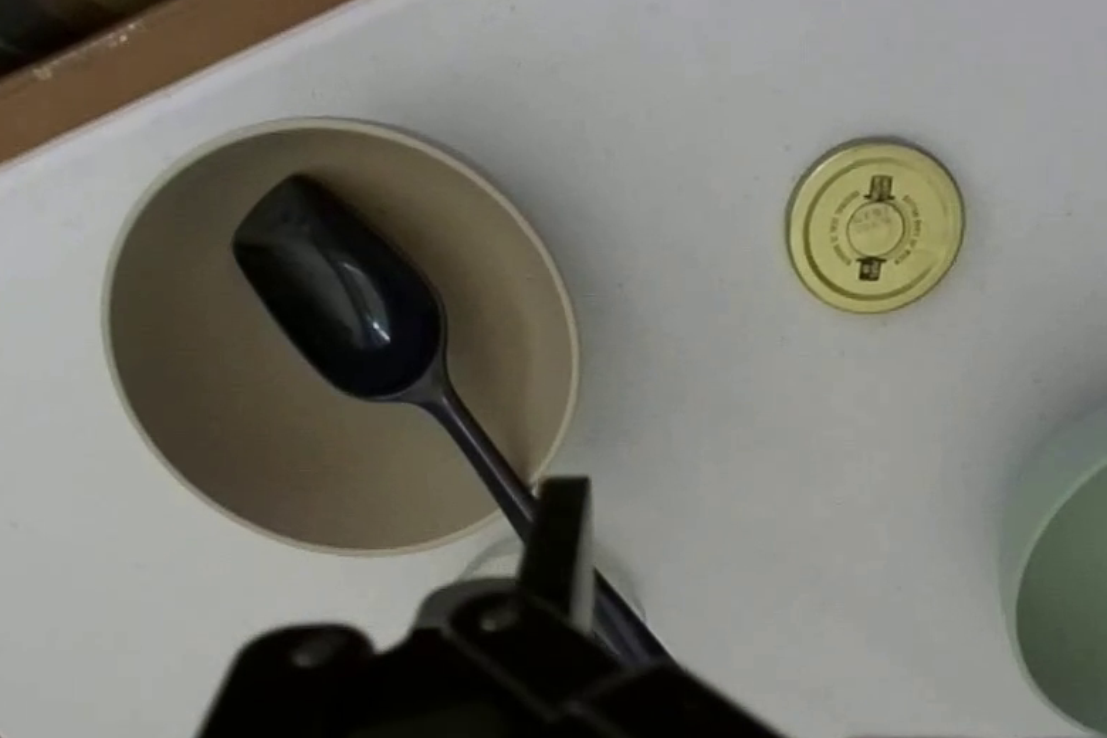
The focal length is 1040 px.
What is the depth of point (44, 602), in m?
0.451
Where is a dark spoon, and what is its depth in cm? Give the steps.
Position in the image: (354, 305)
Endpoints: (364, 399), (443, 314)
Span in the image = √((443 − 364)² + (399 − 314)²) = 116 px
Physical span ≈ 4.1 cm
Depth = focal length × physical span / span in the image = 1040 × 4.1 / 116 = 36.8 cm
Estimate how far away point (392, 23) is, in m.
0.369
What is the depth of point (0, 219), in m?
0.394
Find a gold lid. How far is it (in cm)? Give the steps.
Position in the image: (877, 203)
Endpoints: (788, 226), (962, 226)
Span in the image = 962 − 788 = 174 px
Physical span ≈ 6.5 cm
Depth = focal length × physical span / span in the image = 1040 × 6.5 / 174 = 38.9 cm
